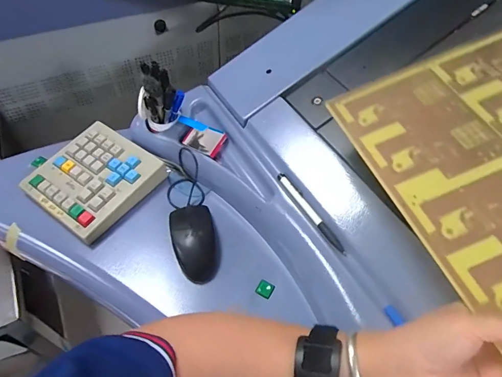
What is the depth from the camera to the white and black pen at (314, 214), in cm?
48.1
